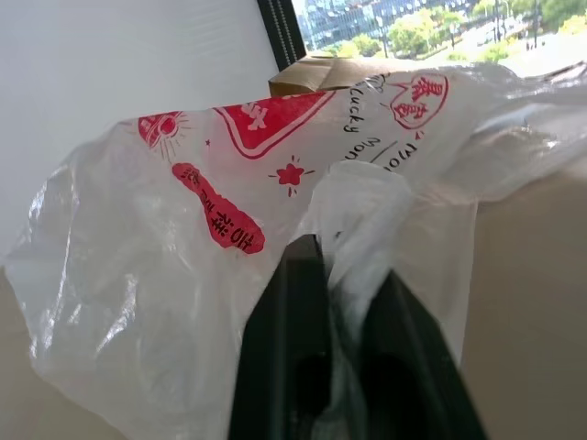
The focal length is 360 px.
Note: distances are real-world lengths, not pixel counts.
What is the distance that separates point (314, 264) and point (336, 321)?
0.011 meters

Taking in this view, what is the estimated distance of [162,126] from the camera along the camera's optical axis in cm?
18.1

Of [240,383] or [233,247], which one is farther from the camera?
[233,247]

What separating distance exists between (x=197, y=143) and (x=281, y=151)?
4.2 cm

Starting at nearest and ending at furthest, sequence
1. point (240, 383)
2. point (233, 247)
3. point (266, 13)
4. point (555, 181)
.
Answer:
point (240, 383)
point (233, 247)
point (555, 181)
point (266, 13)

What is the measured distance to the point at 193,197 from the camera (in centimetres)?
16.5

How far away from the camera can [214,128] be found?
187mm

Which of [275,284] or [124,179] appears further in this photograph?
[124,179]

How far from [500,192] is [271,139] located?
14.9 cm

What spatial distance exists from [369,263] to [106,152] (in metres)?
0.156

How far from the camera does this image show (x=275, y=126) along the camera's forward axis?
0.633 feet

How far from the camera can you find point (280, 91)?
39.5cm

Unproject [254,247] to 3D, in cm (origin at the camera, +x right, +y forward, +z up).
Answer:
(-1.5, 14.8, -1.1)

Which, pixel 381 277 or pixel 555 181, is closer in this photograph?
pixel 381 277

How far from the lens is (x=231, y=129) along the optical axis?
18.8 cm

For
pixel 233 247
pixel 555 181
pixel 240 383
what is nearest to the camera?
pixel 240 383

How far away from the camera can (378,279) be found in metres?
0.066

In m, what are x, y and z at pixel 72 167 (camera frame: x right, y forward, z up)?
(-0.106, 0.177, 0.026)

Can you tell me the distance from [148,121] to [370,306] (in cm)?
15.9

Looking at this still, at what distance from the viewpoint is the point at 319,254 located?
7.2cm

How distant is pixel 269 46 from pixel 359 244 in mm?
733

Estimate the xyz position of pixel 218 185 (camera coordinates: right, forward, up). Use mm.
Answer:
(-35, 174, 17)

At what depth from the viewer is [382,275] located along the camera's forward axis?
6.7 centimetres
